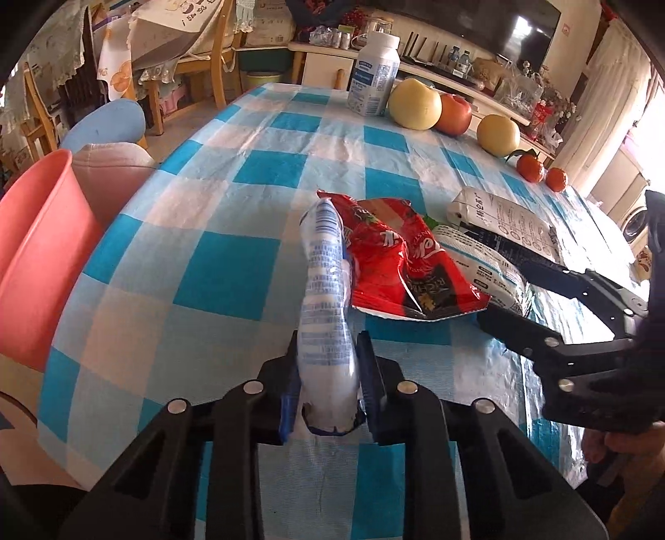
the white bottle at 374,81 z distance from camera: 0.274m
depth separation the apple at 455,114 to the spot at pixel 230,101: 0.962m
the red snack bag at 398,259 depth value: 0.124m
the spot at pixel 279,201 camera distance: 0.186m
distance the apple at 455,114 to the white bottle at 374,81: 0.142m
est. distance the red snack bag at 398,259 to the spot at pixel 230,101: 1.750m
the spot at pixel 500,219 z-depth: 0.195m
